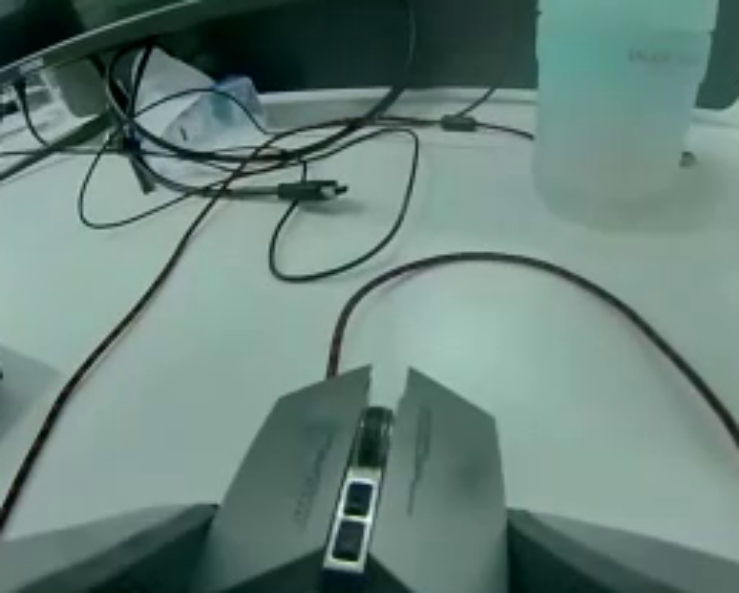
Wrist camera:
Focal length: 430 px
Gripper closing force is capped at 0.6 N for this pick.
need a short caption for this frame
Wired mouse on a cluttered white desk
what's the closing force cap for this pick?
The closing force is capped at 0.6 N.
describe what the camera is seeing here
A dark wired mouse sits in the foreground on a white desk, with tangled black cables behind it and a translucent container at the upper right.
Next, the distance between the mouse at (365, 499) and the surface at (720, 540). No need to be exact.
Roughly 10 cm.
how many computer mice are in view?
There is one computer mouse in view.
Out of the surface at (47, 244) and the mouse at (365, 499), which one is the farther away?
The surface at (47, 244).
